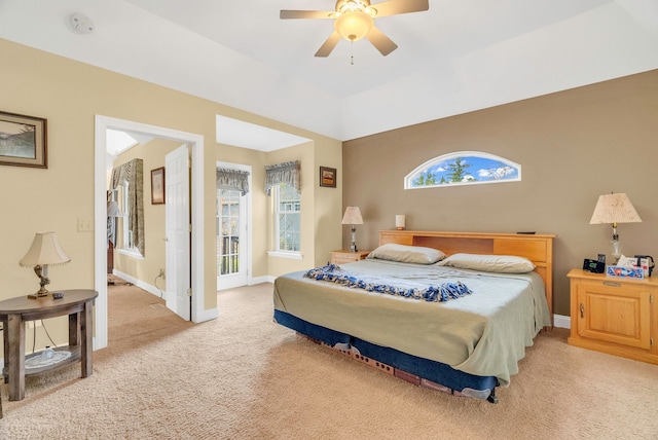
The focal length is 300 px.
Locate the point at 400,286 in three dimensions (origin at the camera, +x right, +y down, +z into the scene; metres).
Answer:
(0.57, 0.53, 2.38)

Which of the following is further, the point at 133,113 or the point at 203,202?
the point at 203,202

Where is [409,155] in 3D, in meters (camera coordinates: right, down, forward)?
(1.21, -0.97, 4.49)

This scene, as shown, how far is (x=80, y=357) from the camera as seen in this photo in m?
2.27

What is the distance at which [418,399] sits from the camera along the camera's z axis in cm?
198

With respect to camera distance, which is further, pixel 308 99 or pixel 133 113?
pixel 308 99

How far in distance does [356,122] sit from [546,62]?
254 centimetres

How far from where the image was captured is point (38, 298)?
7.10ft

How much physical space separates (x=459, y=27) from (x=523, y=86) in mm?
1137

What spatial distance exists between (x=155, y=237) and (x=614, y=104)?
5955mm

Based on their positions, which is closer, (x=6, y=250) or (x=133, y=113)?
(x=6, y=250)

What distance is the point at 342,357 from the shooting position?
8.49 feet

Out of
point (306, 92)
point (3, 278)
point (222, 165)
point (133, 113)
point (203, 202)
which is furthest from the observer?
point (222, 165)

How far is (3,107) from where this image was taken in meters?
2.26

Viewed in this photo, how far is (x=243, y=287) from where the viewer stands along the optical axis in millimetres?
5277

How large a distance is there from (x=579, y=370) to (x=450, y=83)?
125 inches

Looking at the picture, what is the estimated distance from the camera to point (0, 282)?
2.27 meters

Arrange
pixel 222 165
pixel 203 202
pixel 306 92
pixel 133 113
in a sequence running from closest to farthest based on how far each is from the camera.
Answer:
pixel 133 113 → pixel 203 202 → pixel 306 92 → pixel 222 165

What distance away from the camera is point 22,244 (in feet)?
7.73

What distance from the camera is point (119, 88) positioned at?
2.82m

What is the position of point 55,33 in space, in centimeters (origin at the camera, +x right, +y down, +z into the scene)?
(-221, -151, 241)

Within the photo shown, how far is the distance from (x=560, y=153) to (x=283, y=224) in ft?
13.8

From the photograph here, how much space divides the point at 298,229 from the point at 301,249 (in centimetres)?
40
